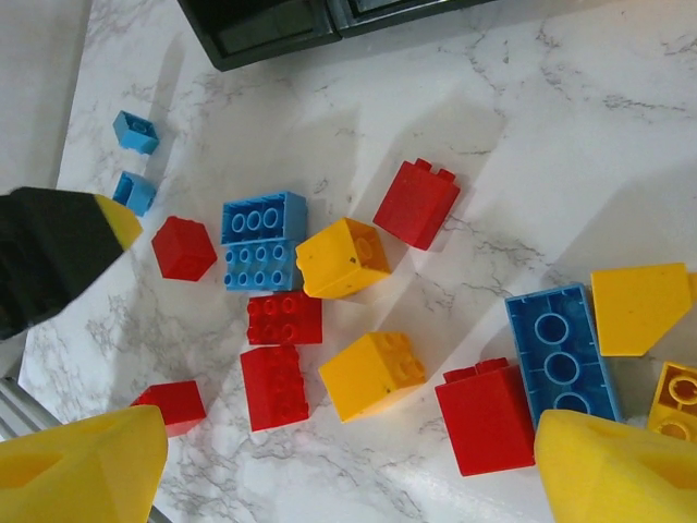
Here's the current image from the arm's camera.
Question: Scanning the image column by column from left to right, which do you reach first, the red studded brick located at (273, 386) or the tilted red brick located at (416, 203)?
a. the red studded brick
b. the tilted red brick
Answer: a.

Question: If a hand at the photo's centre reaches for the long blue brick located at (558, 353), does it go left or right?
a. right
b. left
Answer: a.

Question: If this photo were turned upside down, which would then appear higher in it: the red studded brick located at (273, 386) or the tilted red brick located at (416, 203)?
a. the tilted red brick
b. the red studded brick
Answer: b.

Question: Measuring each object's horizontal distance from the right edge of the image, which is closer, the red studded brick located at (273, 386) or the tilted red brick located at (416, 203)?
a. the red studded brick
b. the tilted red brick
Answer: b.

